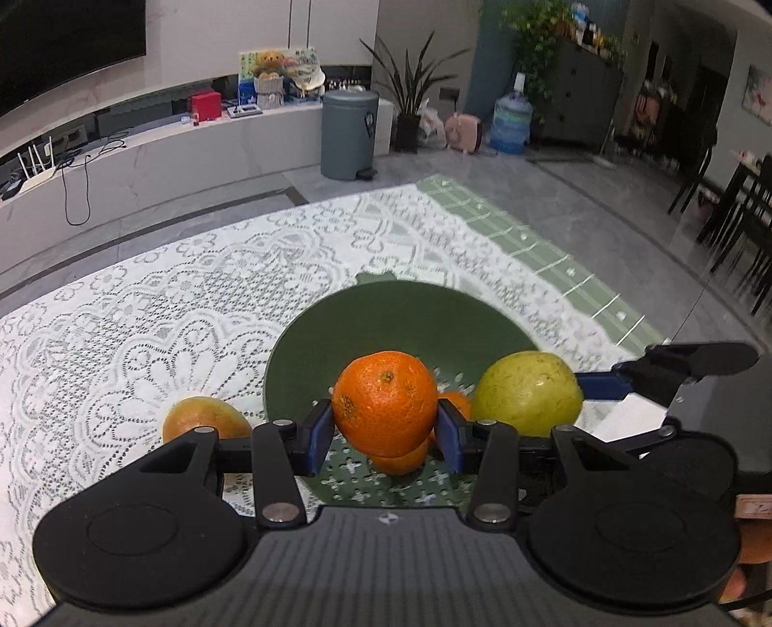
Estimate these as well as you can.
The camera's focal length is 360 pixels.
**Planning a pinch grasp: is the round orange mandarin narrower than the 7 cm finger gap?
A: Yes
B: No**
A

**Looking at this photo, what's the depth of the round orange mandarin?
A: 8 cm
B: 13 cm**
B

